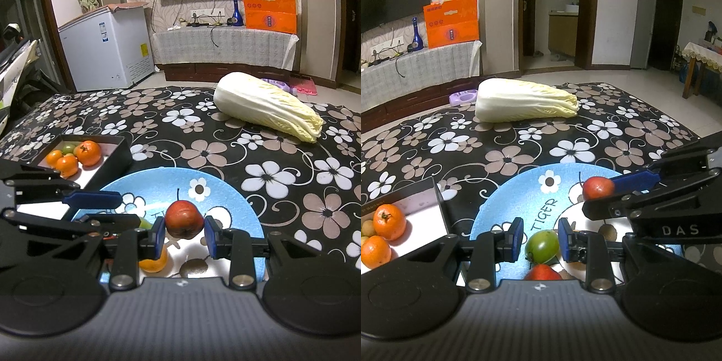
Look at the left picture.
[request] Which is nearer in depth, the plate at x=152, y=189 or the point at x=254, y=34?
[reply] plate at x=152, y=189
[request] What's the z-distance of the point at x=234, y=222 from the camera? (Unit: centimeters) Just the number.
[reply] 20.1
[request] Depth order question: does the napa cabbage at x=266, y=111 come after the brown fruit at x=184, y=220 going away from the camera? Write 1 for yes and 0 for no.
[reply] 1
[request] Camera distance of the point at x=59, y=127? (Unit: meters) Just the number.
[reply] 0.476
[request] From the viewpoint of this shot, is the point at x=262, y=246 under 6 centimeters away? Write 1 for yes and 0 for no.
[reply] 0
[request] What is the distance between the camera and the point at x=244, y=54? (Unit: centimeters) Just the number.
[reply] 134.5
